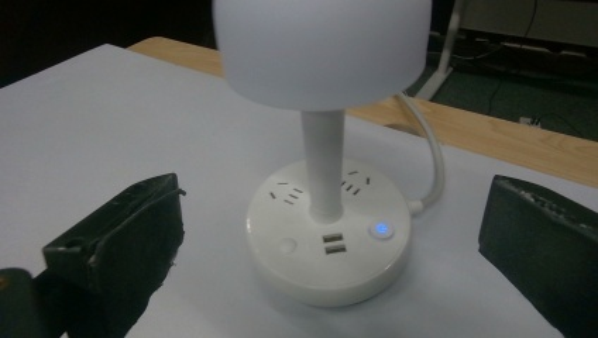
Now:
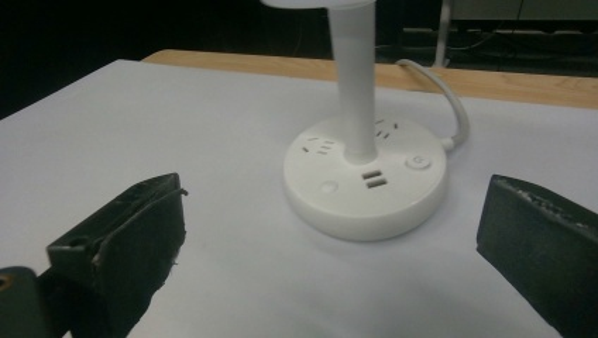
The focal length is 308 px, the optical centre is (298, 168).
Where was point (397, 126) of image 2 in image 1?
[369, 181]
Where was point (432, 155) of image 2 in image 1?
[397, 222]
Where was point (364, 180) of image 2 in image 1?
[324, 244]
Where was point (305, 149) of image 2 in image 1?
[272, 195]
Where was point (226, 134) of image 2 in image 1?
[201, 154]
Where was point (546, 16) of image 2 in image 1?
[554, 37]
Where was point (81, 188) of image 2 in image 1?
[44, 196]
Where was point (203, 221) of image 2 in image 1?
hidden
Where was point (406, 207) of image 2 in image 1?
[360, 283]
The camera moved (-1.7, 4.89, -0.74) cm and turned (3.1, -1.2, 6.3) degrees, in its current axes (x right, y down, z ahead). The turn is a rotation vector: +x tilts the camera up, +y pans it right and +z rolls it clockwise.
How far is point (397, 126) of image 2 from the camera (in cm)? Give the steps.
Same point in image 1: (369, 181)
Lens distortion: small
Corrected for the turn = (369, 181) rotated by (-3.1, 1.2, -6.3) degrees = (378, 190)
Disparity in y = 190 - 126 = 64 px
Pixels from centre = 190 - 168 = 22 px
Depth = (focal length * move down - pixels from centre * move ahead) / disparity = (308 * 4.89 - 22 * (-0.74)) / 64 = (1506.12 - (-16.28)) / 64 = 1522.4 / 64 = 23.8 cm
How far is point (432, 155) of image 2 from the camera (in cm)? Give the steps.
Same point in image 1: (397, 222)
Lens distortion: small
Corrected for the turn = (397, 222) rotated by (-3.1, 1.2, -6.3) degrees = (412, 228)
Disparity in y = 228 - 155 = 73 px
Pixels from centre = 228 - 168 = 60 px
Depth = (focal length * move down - pixels from centre * move ahead) / disparity = (308 * 4.89 - 60 * (-0.74)) / 73 = (1506.12 - (-44.4)) / 73 = 1550.52 / 73 = 21.2 cm
